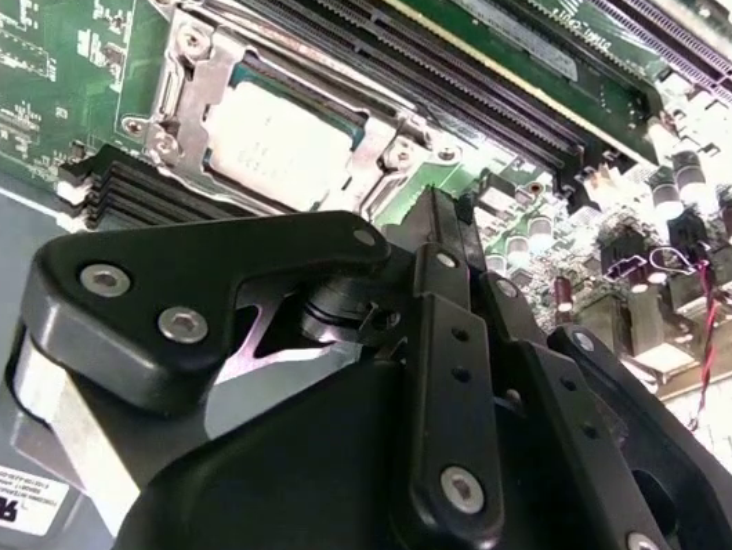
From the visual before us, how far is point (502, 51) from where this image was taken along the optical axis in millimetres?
114

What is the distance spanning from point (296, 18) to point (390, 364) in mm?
103

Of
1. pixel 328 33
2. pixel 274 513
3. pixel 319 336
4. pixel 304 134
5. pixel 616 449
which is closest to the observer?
pixel 274 513

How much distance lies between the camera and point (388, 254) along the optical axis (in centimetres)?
11.3

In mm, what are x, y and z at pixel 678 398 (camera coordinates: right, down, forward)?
(114, 45, 193)

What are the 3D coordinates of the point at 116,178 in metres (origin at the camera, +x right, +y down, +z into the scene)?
(-0.094, -0.036, 0.209)

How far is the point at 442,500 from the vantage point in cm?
6.1

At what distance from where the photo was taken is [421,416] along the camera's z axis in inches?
2.81

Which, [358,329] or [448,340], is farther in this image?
[358,329]

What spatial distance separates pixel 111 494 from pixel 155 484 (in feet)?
0.05

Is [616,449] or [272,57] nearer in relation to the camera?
[616,449]

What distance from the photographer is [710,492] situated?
0.09 m

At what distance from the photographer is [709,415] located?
0.589 ft

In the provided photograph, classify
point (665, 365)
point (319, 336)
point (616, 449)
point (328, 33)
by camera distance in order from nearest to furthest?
point (616, 449) < point (319, 336) < point (328, 33) < point (665, 365)

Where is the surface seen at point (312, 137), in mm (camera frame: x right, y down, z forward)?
(-16, -43, 170)

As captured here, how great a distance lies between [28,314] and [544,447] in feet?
0.24

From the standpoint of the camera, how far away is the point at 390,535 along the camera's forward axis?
63 mm

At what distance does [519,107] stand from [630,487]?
10.8cm

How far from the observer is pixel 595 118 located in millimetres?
120

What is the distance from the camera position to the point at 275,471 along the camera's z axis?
0.06 m

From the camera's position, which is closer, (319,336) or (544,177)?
(319,336)

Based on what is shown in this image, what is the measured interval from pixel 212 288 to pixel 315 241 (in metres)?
0.03

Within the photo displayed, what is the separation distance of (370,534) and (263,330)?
49mm
